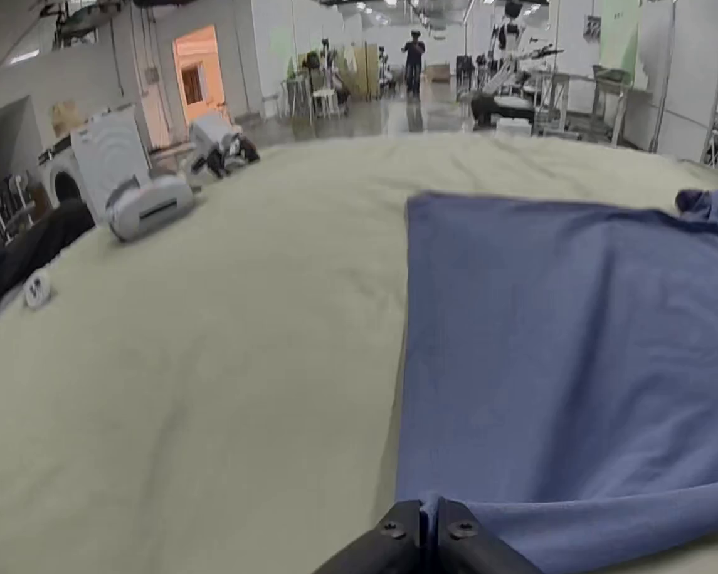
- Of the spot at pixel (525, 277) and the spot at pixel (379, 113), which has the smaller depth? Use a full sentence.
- Looking at the spot at pixel (525, 277) and the spot at pixel (379, 113), what sits nearer the lens is the spot at pixel (525, 277).
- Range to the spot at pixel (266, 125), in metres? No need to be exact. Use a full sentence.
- The estimated depth of the spot at pixel (266, 125) from the camera is 5.7 m.
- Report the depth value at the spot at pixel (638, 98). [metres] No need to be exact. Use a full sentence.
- The distance between the lens and the spot at pixel (638, 98) is 2.7 m.
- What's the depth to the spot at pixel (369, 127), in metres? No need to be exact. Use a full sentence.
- The distance between the lens and the spot at pixel (369, 127) is 4.2 m.
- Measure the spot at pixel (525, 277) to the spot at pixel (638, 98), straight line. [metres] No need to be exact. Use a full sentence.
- The actual distance between the spot at pixel (525, 277) and the spot at pixel (638, 98) is close to 4.2 m.
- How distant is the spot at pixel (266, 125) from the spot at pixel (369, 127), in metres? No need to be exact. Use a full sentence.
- Taking depth into account, the spot at pixel (369, 127) and the spot at pixel (266, 125) are 2.4 m apart.
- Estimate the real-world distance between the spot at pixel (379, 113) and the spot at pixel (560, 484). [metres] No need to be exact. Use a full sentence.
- A string stretched from the spot at pixel (379, 113) to the spot at pixel (560, 484) would measure 5.6 m.
